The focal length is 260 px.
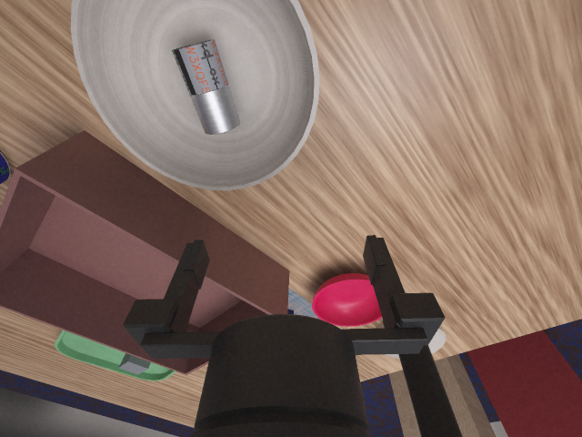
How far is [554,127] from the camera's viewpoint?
7.70 inches

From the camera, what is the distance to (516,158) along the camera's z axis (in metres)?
0.212

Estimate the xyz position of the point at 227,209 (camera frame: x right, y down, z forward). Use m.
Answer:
(-0.060, -0.008, 0.252)

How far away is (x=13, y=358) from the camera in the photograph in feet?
1.547

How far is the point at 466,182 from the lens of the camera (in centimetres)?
22.6

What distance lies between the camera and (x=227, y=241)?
25.5 cm

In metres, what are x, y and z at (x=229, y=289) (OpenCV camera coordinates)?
(-0.052, 0.061, 0.224)

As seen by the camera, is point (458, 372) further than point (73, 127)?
Yes

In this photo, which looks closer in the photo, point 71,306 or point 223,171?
point 223,171

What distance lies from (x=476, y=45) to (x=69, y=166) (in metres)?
0.281

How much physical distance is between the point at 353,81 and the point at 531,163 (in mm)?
163

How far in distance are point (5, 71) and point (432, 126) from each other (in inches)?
12.08

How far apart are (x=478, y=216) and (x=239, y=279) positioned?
0.230m

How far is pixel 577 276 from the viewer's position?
0.294m

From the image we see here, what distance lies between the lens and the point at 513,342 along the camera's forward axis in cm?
193.5

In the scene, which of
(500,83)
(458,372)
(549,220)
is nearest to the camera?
(500,83)

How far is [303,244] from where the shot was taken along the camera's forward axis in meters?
0.277
